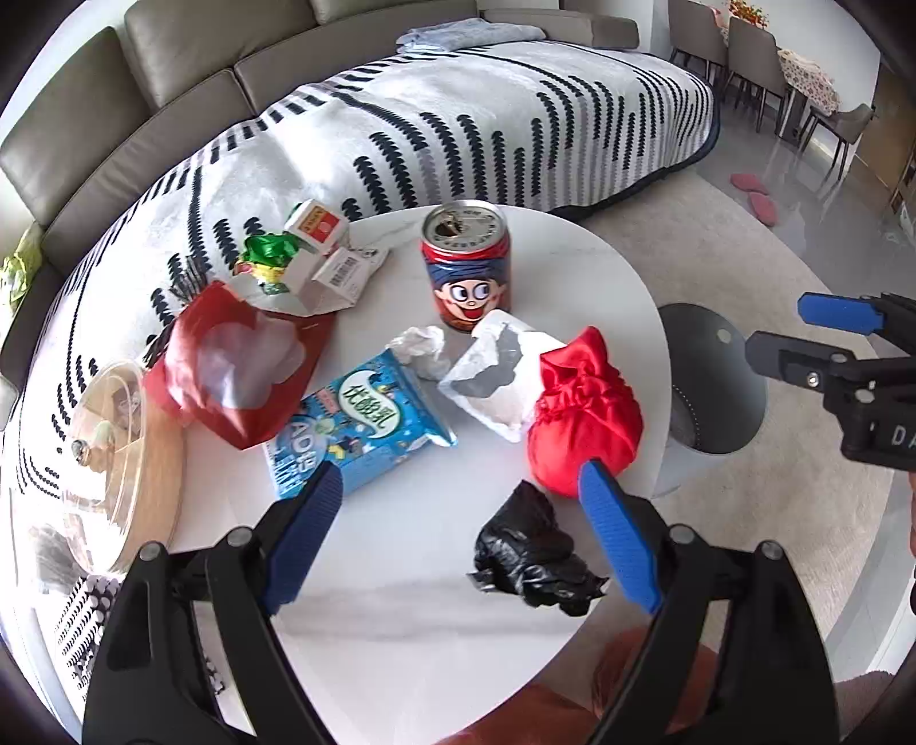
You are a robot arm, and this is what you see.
Were the wrist camera rolled upside down about its lens axis, would the red drink can at (467, 267) show up to the left or right of the red pouch at (235, 367)?
Left.
The red drink can at (467, 267) is not as close as the red pouch at (235, 367) to which side edge of the photo, left or right?
Left.
